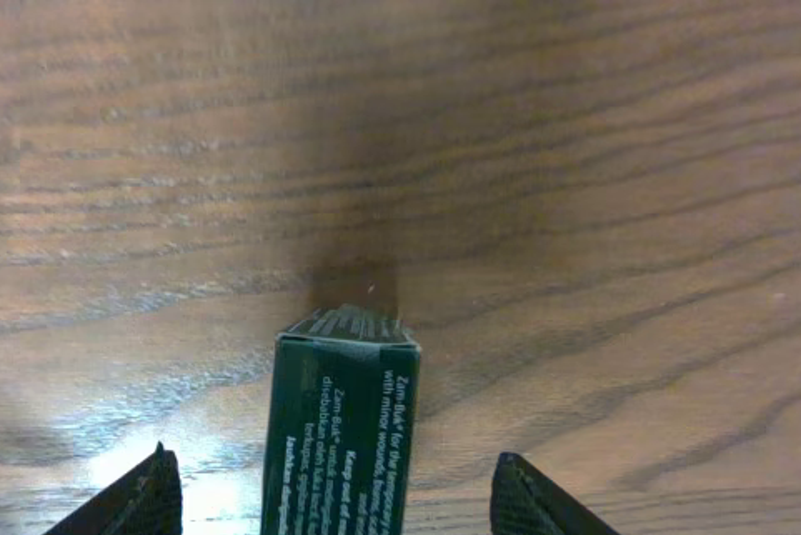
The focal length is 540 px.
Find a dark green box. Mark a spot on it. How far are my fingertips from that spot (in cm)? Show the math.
Where the fingertips would meet: at (333, 496), depth ~ 9.5 cm
Dark green box: at (348, 352), depth ~ 8.6 cm
Forward = object depth - fingertip depth = 8.6 - 9.5 = -0.9 cm
Right of the fingertips ~ 0.2 cm
Down from the fingertips ~ -2.6 cm
Total distance = sqrt(forward**2 + right**2 + down**2) = sqrt((-0.9)**2 + 0.2**2 + (-2.6)**2) = 2.8 cm
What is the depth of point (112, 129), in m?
0.150
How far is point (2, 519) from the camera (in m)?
0.153
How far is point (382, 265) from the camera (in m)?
0.152
